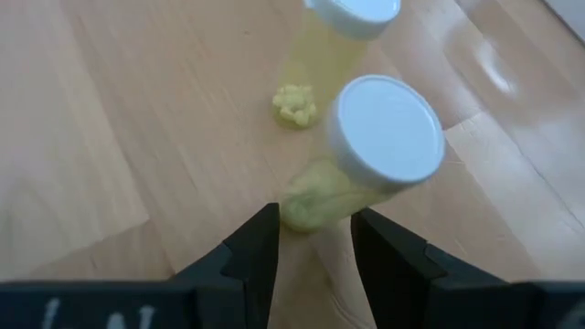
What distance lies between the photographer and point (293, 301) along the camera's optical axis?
0.101 m

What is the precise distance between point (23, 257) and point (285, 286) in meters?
0.079

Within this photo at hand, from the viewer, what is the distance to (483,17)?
212mm

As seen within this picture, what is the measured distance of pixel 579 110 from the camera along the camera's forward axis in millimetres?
198

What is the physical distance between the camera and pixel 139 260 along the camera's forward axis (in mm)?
93

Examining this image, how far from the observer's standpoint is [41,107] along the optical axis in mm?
103

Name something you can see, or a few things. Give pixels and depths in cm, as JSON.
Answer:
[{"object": "white cap", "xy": [384, 137], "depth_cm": 5.9}]

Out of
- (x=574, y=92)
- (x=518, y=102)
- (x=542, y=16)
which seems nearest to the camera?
(x=518, y=102)

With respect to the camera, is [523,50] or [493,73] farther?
[523,50]

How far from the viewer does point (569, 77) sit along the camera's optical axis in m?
0.212

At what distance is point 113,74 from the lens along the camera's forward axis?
0.115 metres

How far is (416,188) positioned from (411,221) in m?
0.016

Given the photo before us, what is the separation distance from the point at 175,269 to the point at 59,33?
10.3cm

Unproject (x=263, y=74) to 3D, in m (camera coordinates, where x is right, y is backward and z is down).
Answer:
(-0.013, -0.136, -0.041)

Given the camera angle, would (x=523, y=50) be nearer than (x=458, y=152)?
No

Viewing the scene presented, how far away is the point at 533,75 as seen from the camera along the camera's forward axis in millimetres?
201

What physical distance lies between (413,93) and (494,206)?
11.2 cm

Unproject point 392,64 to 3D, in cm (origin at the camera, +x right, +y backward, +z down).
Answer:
(5.6, -16.4, -5.5)
